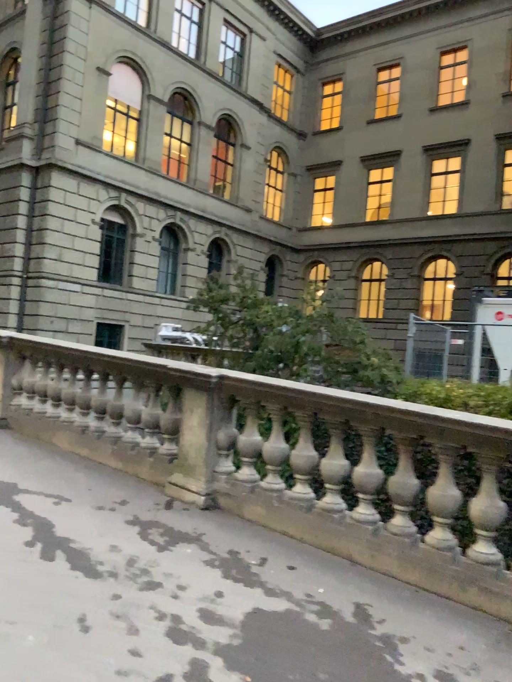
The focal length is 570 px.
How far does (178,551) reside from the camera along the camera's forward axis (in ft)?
11.6

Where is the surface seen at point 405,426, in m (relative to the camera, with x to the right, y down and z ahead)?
(0.92, 0.57, 3.48)

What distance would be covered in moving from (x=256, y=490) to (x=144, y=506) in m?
0.84

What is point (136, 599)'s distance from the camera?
9.57ft

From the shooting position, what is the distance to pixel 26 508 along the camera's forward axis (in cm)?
398

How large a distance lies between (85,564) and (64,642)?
752mm

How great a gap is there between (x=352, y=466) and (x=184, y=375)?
5.18ft

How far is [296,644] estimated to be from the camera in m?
2.67

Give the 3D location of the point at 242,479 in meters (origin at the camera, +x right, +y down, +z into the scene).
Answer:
(-0.09, 1.10, 4.26)

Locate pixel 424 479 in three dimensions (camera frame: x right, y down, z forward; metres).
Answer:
(1.03, 0.89, 3.47)

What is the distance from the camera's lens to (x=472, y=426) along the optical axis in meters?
3.20

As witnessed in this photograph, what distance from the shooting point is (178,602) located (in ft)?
9.63

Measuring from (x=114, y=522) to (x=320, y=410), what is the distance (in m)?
1.60

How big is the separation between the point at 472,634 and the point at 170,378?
2.88 m

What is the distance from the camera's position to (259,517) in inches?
162

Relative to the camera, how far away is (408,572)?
11.1 ft

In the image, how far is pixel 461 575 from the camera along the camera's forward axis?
3234 mm
